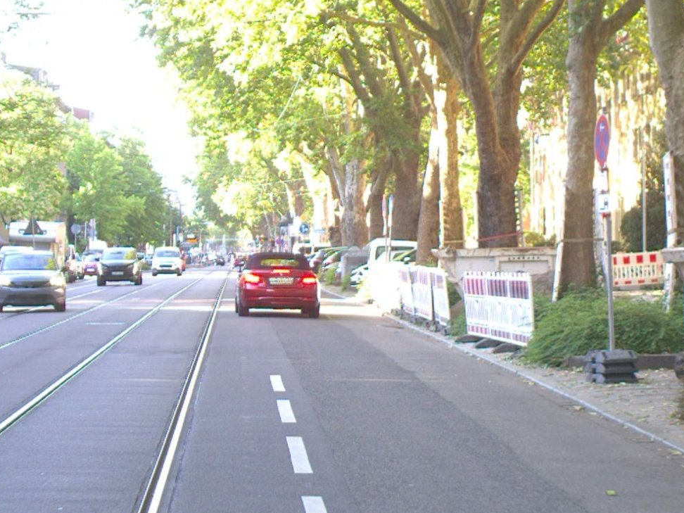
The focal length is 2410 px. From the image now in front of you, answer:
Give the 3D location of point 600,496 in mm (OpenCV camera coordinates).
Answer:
(1606, 1486, 15058)

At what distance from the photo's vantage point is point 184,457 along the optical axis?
55.3 ft

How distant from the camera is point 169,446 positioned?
17745 mm

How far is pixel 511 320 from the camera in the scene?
121 feet

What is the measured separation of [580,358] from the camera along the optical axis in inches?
1160

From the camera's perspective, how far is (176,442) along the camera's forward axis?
716 inches

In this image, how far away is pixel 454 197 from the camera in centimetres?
7449

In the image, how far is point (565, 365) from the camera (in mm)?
29745

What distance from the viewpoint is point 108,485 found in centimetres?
1488

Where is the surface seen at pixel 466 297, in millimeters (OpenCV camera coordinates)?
(2192, 720, 42568)

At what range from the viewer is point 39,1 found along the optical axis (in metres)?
78.6
